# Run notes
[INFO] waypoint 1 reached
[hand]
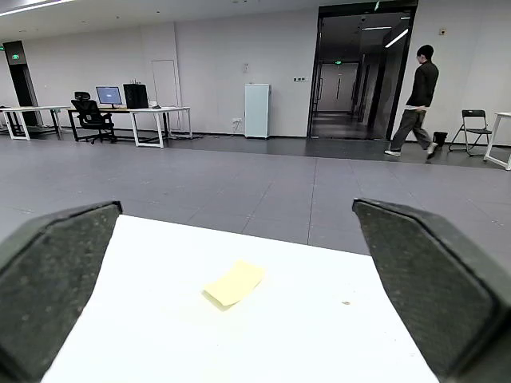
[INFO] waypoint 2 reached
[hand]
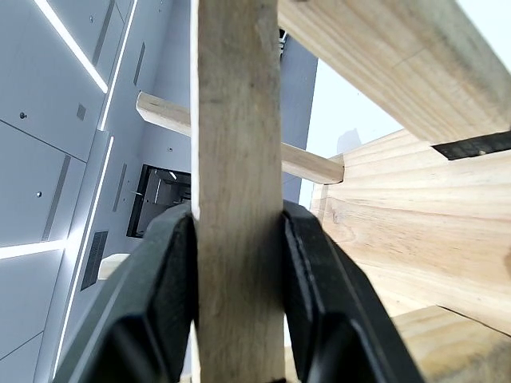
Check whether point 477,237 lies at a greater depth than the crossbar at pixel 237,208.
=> yes
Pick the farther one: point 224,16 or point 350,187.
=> point 350,187
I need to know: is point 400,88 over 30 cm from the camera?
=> no
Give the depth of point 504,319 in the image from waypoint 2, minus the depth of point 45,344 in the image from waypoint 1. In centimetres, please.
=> 6.5 cm
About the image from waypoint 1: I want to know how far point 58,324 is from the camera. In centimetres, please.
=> 6.6 cm
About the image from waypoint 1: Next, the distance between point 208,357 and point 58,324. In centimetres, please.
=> 25.6 cm
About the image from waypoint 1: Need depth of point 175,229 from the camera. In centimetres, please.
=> 54.3 cm
